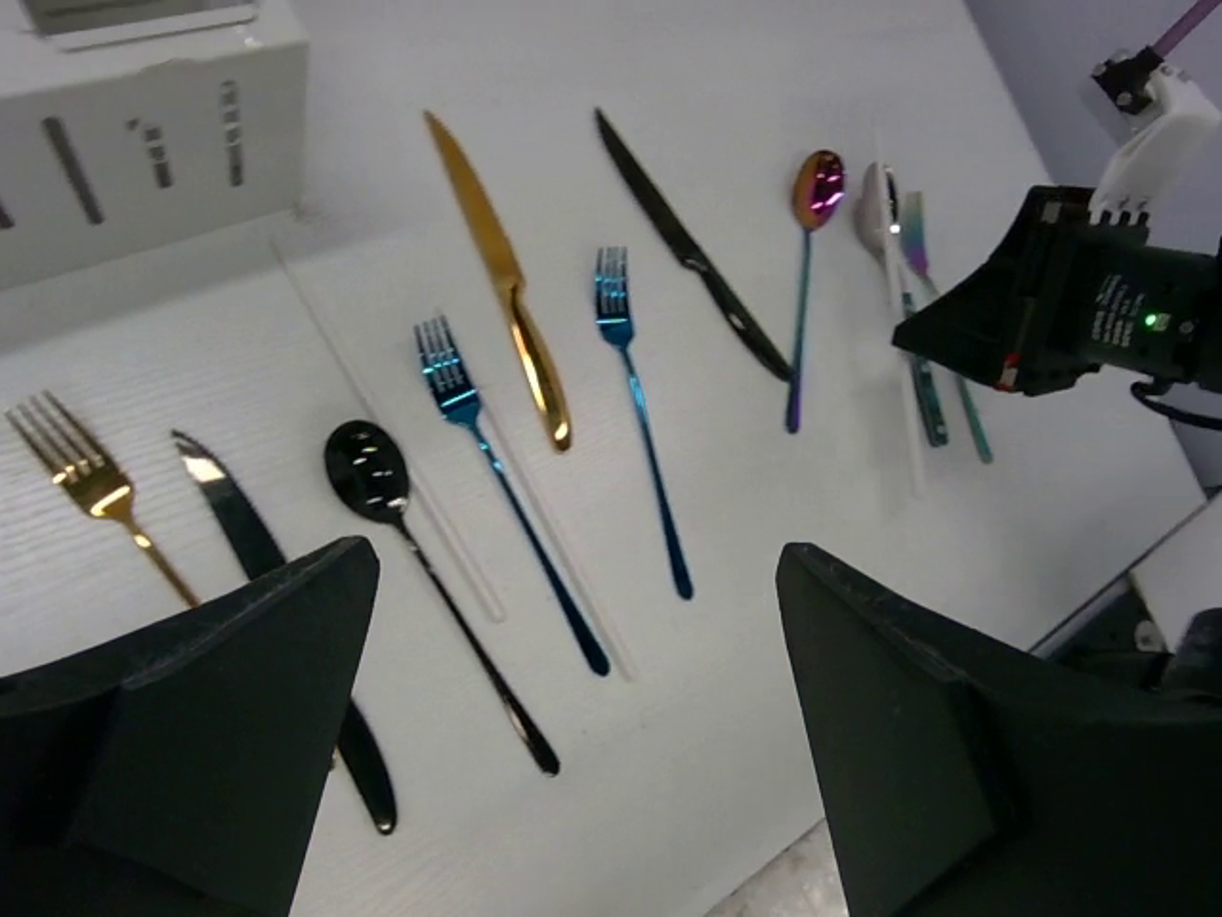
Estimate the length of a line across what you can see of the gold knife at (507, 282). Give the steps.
True span: about 19.7 cm
Opposite edges: (450, 133), (569, 443)
Span in pixels = sqrt((569 - 450)^2 + (443 - 133)^2) = 332 px
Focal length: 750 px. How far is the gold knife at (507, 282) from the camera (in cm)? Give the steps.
Distance from the camera = focal length * true span / span in pixels = 750 * 19.7 / 332 = 44.5 cm
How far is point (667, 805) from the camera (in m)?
0.41
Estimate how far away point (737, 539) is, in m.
0.46
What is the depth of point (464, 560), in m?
0.39
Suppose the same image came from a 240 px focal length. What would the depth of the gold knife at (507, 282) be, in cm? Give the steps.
Distance from the camera = focal length * true span / span in pixels = 240 * 19.7 / 332 = 14.2 cm
